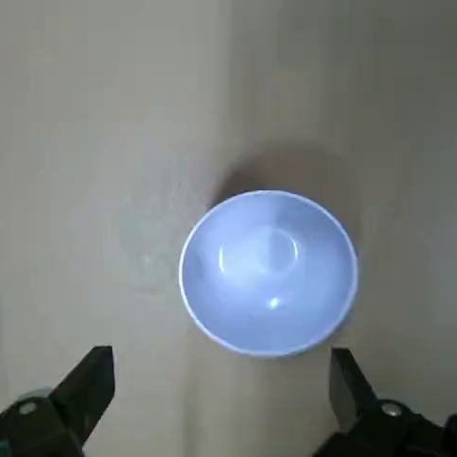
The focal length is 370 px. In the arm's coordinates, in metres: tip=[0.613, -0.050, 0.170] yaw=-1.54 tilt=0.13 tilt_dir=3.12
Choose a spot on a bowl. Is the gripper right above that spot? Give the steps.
Bowl: at (268, 268)
Where the gripper would land: (238, 242)
Gap right in the picture ≈ 0.026 m
Gap up in the picture ≈ -0.025 m
Picture right, in the arm's axes = (cos(yaw), sin(yaw)) = (cos(-1.54), sin(-1.54)) = (0.031, -1.000)
Picture up, in the arm's axes = (-sin(yaw), cos(yaw)) = (1.000, 0.031)
Move = gap right × picture right + gap up × picture up = 0.026 × (0.031, -1.000) + (-0.025) × (1.000, 0.031) = (-0.024, -0.027) m
Target = tip + move = (0.613, -0.050) + (-0.024, -0.027) = (0.589, -0.077) m
Distance to move = √((-0.024)² + (-0.027)²) = 0.036 m
Lined up (within 0.02 m)? 0.036 ≥ 0.02, so no
